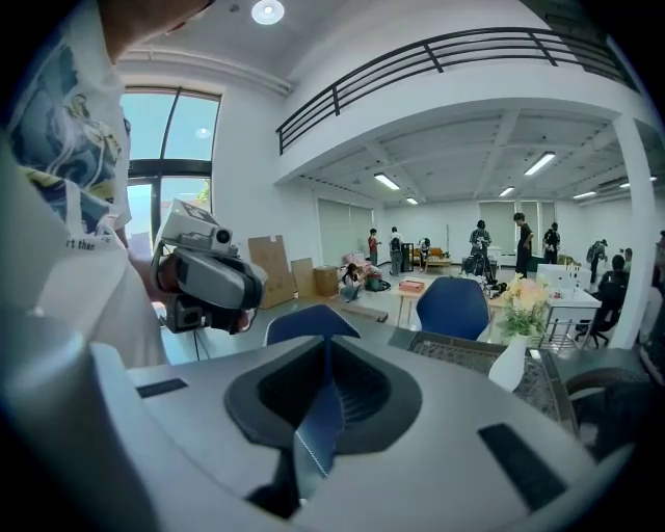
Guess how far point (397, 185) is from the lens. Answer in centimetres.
approximately 329.5 centimetres
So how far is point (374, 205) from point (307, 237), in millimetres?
approximately 3843 millimetres
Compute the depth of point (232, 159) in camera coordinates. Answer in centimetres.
approximately 222.4 centimetres
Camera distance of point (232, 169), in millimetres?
approximately 2263 millimetres
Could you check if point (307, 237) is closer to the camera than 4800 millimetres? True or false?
true
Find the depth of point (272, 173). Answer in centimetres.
approximately 283.5 centimetres
